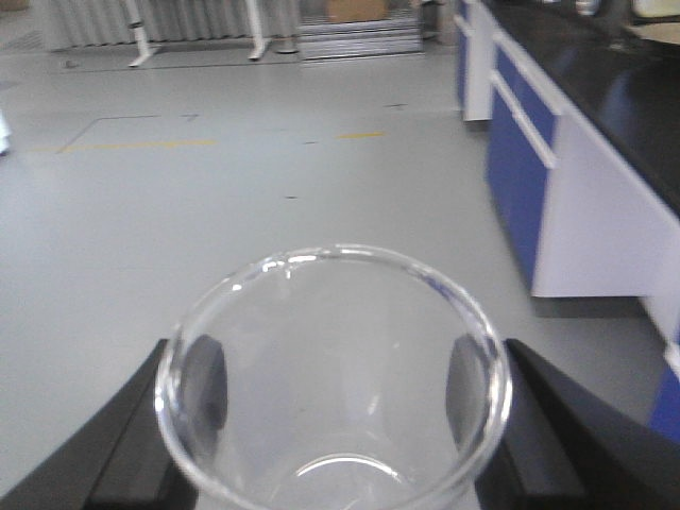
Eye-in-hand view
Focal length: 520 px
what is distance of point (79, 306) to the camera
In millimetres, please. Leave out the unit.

1839

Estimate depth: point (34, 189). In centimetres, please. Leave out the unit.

263.3

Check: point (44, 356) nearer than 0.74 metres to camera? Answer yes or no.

no

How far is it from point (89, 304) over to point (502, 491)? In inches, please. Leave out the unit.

78.0

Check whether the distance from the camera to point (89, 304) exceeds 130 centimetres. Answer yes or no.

yes

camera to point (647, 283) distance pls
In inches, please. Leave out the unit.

60.6

